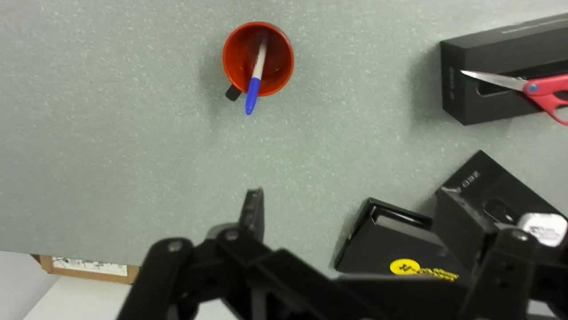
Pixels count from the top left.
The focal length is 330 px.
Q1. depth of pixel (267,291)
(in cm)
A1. The camera is 9.1 cm from pixel (267,291).

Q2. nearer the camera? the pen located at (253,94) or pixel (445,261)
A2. The pen located at (253,94) is nearer.

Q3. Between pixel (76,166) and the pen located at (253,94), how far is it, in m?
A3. The distance is about 0.385 m.

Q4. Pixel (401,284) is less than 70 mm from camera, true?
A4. No

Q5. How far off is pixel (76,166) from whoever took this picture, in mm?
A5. 579 mm.

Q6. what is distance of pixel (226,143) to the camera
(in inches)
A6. About 21.4 in.

